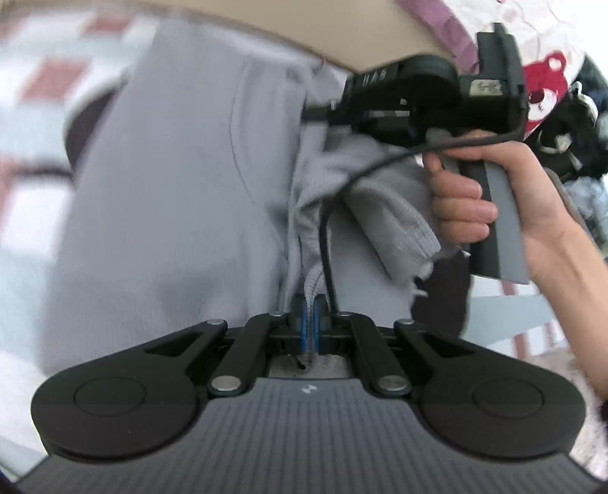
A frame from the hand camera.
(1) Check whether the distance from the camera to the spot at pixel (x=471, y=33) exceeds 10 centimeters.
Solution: yes
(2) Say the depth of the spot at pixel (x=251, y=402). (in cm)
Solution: Maybe 5.5 centimeters.
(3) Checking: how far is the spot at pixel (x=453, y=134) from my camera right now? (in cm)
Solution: 17.7 centimeters or so.
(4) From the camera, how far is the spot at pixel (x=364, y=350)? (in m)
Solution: It's 0.078 meters away.
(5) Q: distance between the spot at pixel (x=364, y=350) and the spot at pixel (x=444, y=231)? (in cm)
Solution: I get 13.8 centimeters.
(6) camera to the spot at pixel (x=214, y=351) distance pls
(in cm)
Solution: 8.4 centimeters, roughly.
